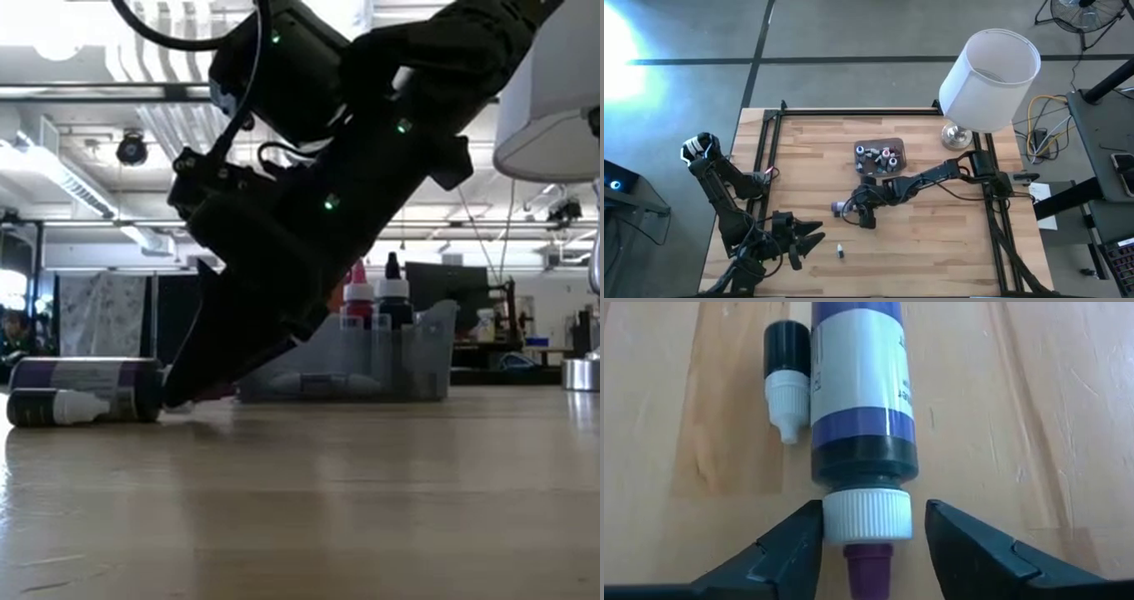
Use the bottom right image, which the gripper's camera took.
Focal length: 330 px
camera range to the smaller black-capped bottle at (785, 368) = 11.6 cm
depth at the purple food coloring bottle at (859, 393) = 9.8 cm
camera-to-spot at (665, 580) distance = 11.1 cm
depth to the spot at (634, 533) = 11.6 cm
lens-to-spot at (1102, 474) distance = 13.0 cm
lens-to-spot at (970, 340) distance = 15.2 cm
